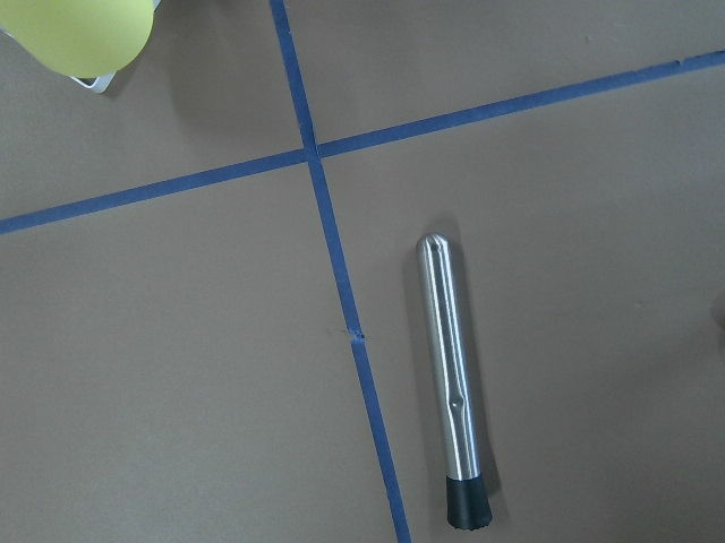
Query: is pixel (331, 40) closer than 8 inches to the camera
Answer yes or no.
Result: No.
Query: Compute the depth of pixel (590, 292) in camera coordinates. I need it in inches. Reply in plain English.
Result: About 15 inches from the camera.
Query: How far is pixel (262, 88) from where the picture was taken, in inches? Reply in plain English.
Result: It's roughly 15 inches from the lens.
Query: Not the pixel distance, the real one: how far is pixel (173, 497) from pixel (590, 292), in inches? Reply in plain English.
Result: Around 14 inches, point to point.
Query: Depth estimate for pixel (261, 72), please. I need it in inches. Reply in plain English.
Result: Looks like 15 inches.
